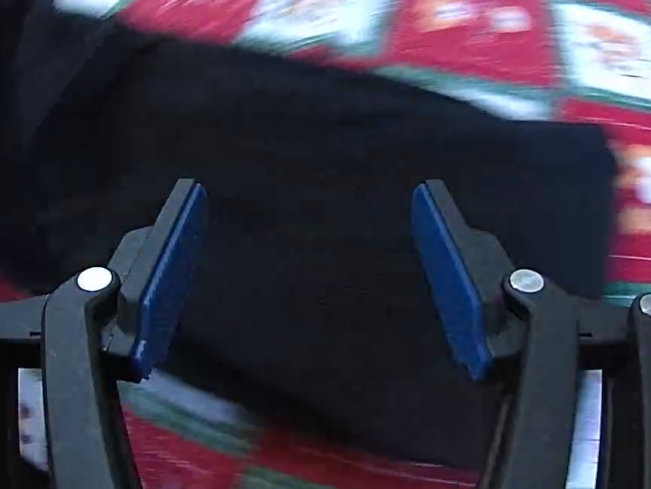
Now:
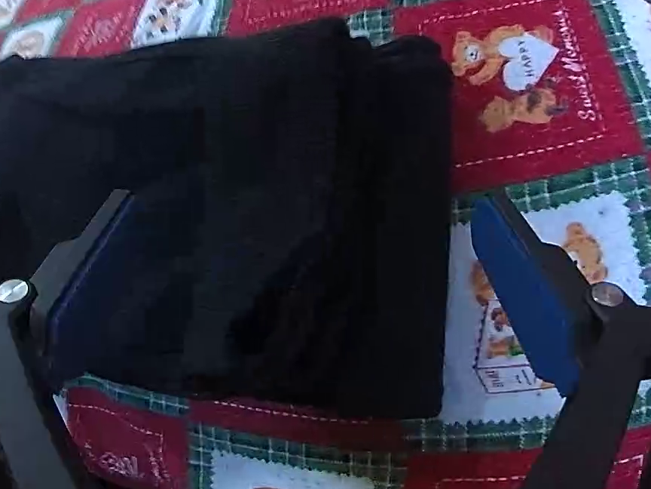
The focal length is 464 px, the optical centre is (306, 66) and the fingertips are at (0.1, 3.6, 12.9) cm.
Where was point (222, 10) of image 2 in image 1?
[377, 26]
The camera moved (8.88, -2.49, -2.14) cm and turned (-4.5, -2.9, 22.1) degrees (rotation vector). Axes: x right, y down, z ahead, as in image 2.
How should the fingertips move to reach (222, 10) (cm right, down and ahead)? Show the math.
Same point in image 1: (377, 26)
Lens distortion: small
Corrected for the turn = (377, 26) rotated by (4.5, 2.9, -22.1) degrees = (374, -40)
Parallax in x = 374 - 222 = 152 px
Pixels from centre = 374 - 306 = 68 px
Depth = (focal length * move right - pixels from centre * move ahead) / parallax = (464 * 8.88 - 68 * (-2.14)) / 152 = (4120.32 - (-145.52)) / 152 = 4265.84 / 152 = 28.1 cm
Right of the camera ~ -5.2 cm
Down from the camera ~ -3.5 cm
From the fingertips = (right, down, depth) - fingertips = (-5.2, -3.5, 28.1) - (0.1, 3.6, 12.9) = (-5.3, -7.1, 15.2) cm
Would the fingertips close on that exact spot? no
